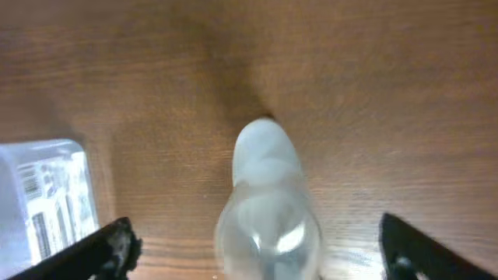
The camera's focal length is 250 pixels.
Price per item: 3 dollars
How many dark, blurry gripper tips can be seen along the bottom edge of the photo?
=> There are two dark, blurry tips along the bottom edge.
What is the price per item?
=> 3 dollars
Should the TCP slide left or right to align with the spot at [47, 202]?
=> Left.
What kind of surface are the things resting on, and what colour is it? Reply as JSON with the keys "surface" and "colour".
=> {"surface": "wood-like tabletop", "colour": "brown"}
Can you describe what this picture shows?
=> A blurry close-up looks down at a pale, shiny, rounded object on a brown wood-like surface, with a whitish, clear-looking item at the left and dark gripper tips at the bottom.
